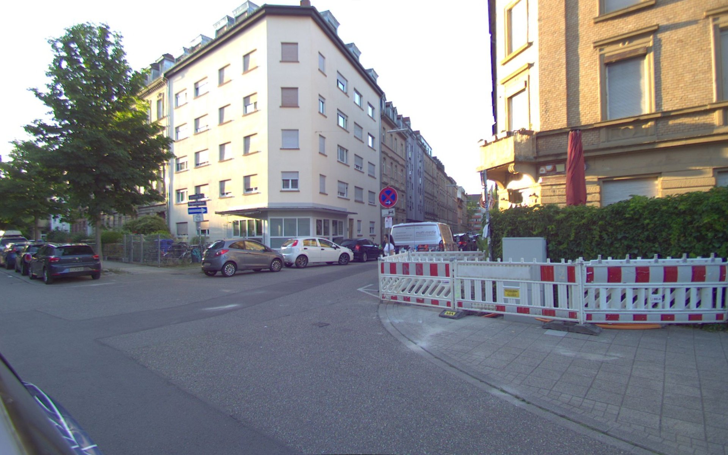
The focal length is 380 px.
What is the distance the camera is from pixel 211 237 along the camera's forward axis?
29952 millimetres

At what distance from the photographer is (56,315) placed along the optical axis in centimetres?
747

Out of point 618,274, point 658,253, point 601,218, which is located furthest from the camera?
point 601,218

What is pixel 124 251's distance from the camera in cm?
2324

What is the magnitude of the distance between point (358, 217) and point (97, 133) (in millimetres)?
21272

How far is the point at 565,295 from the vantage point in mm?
6055

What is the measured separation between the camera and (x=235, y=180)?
27.7 m

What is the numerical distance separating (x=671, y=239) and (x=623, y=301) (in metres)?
1.42

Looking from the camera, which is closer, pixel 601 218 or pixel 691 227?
pixel 691 227

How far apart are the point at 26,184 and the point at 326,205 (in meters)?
19.2

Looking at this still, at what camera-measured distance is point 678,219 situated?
6.12 metres

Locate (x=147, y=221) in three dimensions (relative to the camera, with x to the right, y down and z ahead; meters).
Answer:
(-17.62, -0.41, 31.65)

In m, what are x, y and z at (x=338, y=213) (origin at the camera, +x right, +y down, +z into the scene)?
(-1.48, -0.91, 27.97)

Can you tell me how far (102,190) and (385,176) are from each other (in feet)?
95.2

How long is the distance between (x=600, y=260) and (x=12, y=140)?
34.9 m

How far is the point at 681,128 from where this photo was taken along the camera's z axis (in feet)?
37.7

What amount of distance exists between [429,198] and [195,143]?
46.5 meters

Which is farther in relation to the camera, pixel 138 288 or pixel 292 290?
pixel 138 288

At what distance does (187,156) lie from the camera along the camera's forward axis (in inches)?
1290

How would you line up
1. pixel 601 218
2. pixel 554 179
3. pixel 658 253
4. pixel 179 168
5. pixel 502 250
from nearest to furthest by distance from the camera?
pixel 658 253
pixel 601 218
pixel 502 250
pixel 554 179
pixel 179 168

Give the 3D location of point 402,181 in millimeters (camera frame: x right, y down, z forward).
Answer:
(5828, -5719, 50024)

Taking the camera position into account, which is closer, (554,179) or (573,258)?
(573,258)

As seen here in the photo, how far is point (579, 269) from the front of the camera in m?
5.88
